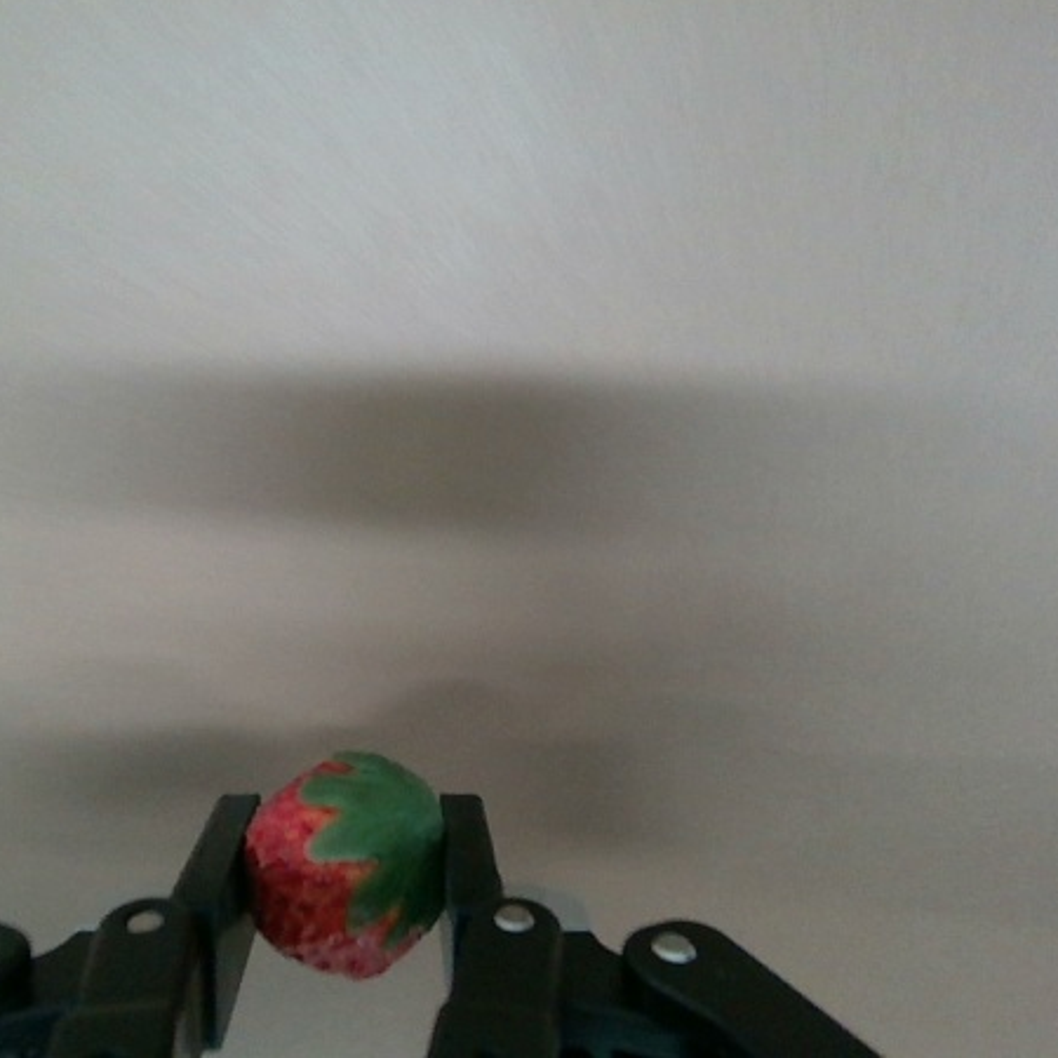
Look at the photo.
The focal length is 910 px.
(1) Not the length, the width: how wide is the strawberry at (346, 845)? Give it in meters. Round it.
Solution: 0.03 meters.
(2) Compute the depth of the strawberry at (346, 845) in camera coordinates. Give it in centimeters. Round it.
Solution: 13 centimeters.
